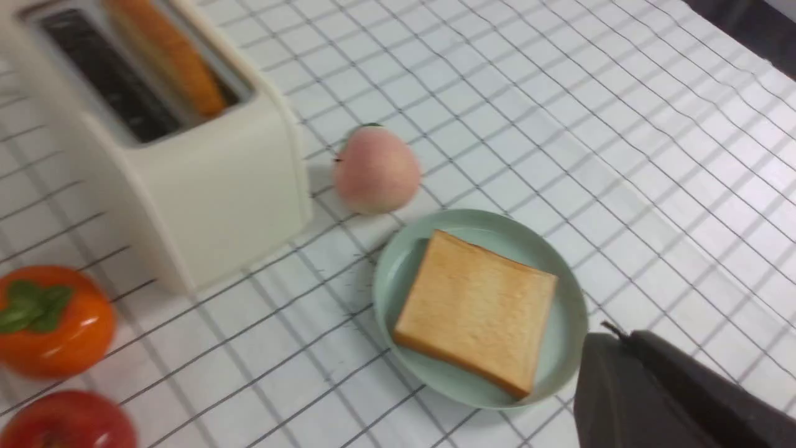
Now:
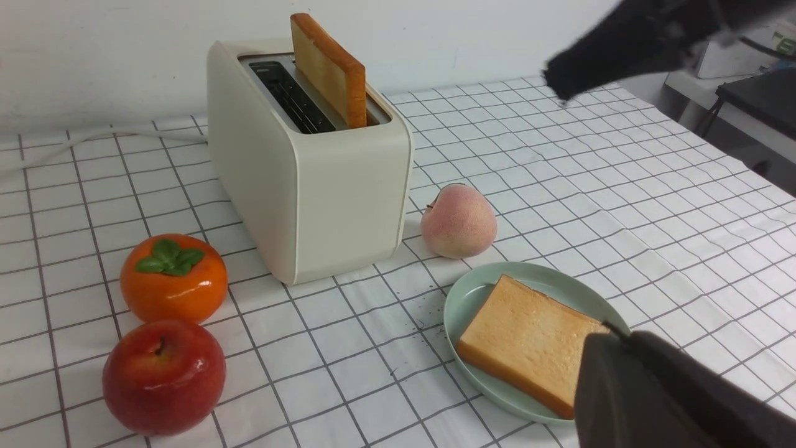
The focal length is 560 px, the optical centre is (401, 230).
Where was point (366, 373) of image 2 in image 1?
[299, 383]
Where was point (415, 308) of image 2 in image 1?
[342, 287]
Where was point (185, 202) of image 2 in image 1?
[34, 192]
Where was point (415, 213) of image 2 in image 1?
[323, 153]
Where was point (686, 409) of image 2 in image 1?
on the gripper
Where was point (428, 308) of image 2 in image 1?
[357, 286]
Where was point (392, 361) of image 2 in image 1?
[326, 363]
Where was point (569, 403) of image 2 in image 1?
[519, 385]
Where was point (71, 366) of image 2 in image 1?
out of view
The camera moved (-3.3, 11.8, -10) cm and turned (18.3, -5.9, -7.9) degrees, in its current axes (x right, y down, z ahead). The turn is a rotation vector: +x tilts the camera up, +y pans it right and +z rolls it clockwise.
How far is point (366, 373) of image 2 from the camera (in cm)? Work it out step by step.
Match in image 1: (299, 383)
Lens distortion: small
Without the rotation = (299, 383) rotated by (-18.3, 5.9, 7.9) degrees = (311, 582)
Disparity in y = 582 - 373 = 209 px
Pixels from centre = 582 - 230 = 352 px
Depth = (focal length × move down - pixels from centre × move ahead) / disparity = (560 × 11.8 - 352 × (-10)) / 209 = (6608 - (-3520)) / 209 = 10128 / 209 = 48.5 cm
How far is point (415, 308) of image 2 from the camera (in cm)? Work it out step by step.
Match in image 1: (342, 287)
Lens distortion: small
Without the rotation = (342, 287) rotated by (-18.3, 5.9, 7.9) degrees = (377, 473)
Disparity in y = 473 - 308 = 165 px
Pixels from centre = 473 - 230 = 243 px
Depth = (focal length × move down - pixels from centre × move ahead) / disparity = (560 × 11.8 - 243 × (-10)) / 165 = (6608 - (-2430)) / 165 = 9038 / 165 = 54.8 cm
